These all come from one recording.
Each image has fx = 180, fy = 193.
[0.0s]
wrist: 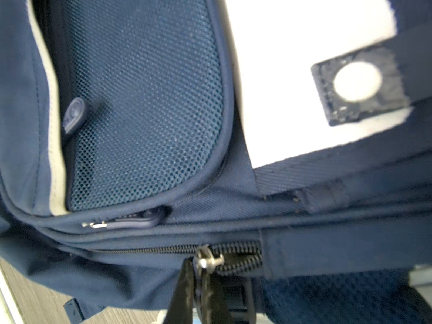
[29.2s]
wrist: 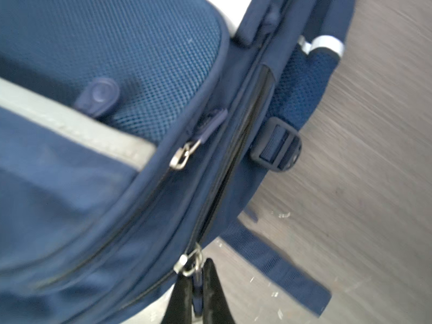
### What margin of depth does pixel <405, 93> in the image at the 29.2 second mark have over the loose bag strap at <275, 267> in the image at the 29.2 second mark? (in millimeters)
29

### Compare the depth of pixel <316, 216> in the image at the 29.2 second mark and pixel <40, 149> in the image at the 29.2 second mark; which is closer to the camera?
pixel <40, 149> in the image at the 29.2 second mark

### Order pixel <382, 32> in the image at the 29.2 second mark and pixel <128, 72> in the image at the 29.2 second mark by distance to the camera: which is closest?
pixel <128, 72> in the image at the 29.2 second mark

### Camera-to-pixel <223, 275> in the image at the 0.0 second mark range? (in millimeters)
91

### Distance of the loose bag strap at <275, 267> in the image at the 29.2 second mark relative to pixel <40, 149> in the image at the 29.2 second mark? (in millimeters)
201

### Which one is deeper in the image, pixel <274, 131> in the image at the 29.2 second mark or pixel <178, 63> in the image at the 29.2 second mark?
pixel <274, 131> in the image at the 29.2 second mark

